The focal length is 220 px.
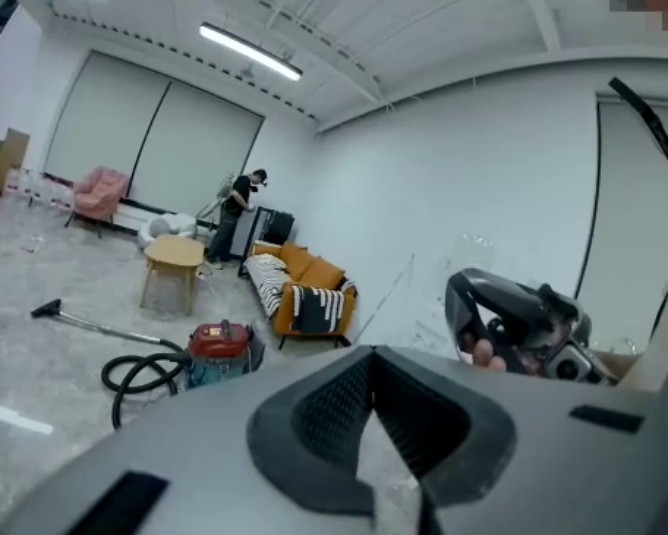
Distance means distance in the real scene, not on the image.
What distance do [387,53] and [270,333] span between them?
9.603 feet

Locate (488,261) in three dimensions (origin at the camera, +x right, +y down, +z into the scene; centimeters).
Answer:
(80.5, -1.5, 99.1)

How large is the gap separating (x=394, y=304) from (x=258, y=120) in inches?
152.17

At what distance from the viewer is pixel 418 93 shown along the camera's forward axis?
1.72m

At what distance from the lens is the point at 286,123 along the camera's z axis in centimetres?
352.0

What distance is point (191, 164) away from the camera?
127.89 inches

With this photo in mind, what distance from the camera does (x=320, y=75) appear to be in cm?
225.9

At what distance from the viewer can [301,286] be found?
1.81 metres

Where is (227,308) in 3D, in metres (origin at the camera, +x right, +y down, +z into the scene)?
(-1.080, 0.426, 2.202)

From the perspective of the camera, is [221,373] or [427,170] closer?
[221,373]

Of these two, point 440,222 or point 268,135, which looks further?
point 268,135

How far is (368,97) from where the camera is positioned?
2116mm

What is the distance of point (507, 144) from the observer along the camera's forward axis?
108.4cm

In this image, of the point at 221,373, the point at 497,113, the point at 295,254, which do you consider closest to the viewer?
the point at 221,373

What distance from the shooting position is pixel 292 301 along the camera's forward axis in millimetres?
1752

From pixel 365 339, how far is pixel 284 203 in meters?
2.91

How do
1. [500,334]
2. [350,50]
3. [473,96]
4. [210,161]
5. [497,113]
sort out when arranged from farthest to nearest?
[210,161] → [350,50] → [473,96] → [497,113] → [500,334]

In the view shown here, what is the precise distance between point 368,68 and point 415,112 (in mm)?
752

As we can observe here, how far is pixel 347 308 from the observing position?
2.05m

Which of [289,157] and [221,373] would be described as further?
[289,157]

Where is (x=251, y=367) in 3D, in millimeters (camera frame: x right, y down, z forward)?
(-457, 544, 1165)

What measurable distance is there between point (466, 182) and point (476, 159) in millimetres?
201

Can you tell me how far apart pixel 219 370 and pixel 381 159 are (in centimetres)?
231.6
